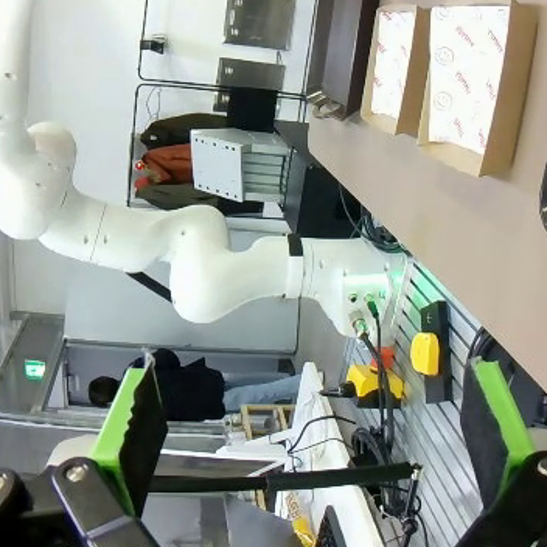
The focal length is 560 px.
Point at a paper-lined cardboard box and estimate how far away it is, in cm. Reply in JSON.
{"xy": [398, 55], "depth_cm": 63.1}
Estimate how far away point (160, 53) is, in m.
4.021
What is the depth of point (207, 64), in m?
4.109
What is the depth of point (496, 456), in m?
0.104
